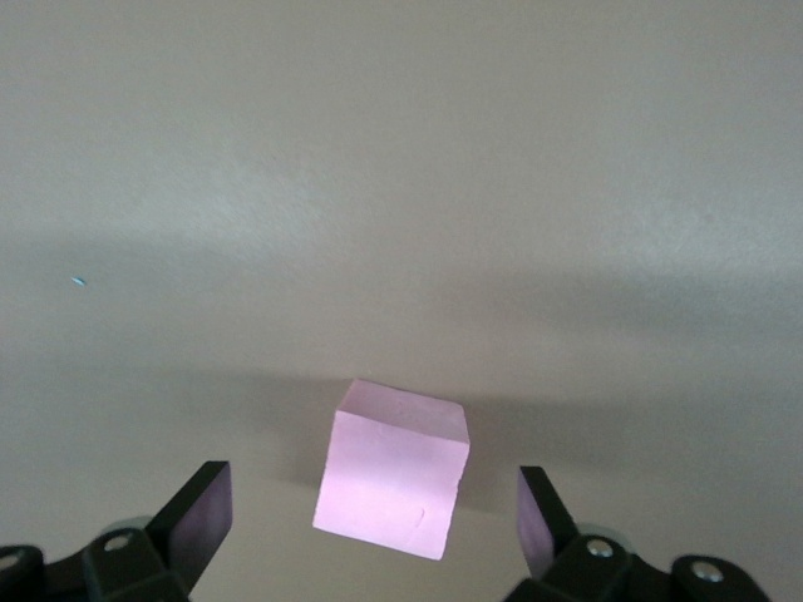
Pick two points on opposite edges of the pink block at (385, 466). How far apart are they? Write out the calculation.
Real size ≈ 6.1 cm
Edge pixels: (329, 452), (457, 484)
Apparent size = √((457 − 329)² + (484 − 452)²) = 132 px
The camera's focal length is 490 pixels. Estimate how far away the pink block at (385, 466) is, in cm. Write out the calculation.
Distance from the camera = focal length × real size / apparent size = 490 × 6.1 / 132 = 22.6 cm
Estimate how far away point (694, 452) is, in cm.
27.4
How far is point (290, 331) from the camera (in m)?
0.282
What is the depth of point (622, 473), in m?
0.278
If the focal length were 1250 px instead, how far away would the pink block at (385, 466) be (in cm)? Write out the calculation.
Distance from the camera = focal length × real size / apparent size = 1250 × 6.1 / 132 = 57.8 cm
